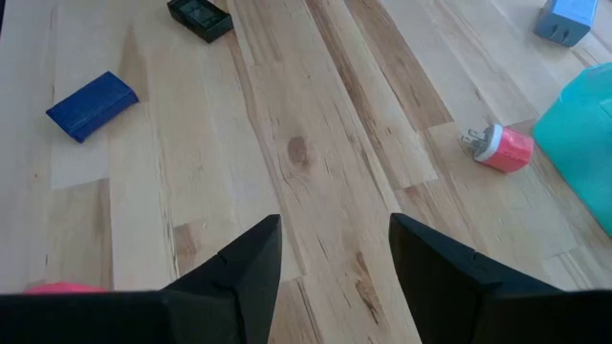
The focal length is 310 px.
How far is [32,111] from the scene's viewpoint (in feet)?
0.90

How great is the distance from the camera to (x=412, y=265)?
3.41 inches

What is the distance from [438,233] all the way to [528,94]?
31.0 cm

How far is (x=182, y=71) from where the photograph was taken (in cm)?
30.3

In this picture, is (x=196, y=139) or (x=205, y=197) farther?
(x=196, y=139)

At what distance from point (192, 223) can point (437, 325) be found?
0.673ft

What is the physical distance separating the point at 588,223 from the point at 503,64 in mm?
178

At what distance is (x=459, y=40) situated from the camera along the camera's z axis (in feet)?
1.13

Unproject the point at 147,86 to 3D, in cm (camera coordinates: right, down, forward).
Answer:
(-15.7, -8.2, 29.3)

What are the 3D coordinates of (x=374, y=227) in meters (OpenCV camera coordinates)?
(0.049, 0.044, 0.245)

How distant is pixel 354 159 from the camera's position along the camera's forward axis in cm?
27.1

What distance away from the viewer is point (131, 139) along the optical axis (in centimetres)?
26.8

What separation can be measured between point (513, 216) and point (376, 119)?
14.2 centimetres

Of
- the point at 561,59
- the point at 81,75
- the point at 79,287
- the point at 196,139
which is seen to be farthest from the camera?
the point at 561,59

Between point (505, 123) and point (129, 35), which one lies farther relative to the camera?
point (129, 35)

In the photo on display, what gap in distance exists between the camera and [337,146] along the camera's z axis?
0.28 meters

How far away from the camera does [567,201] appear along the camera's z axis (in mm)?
265
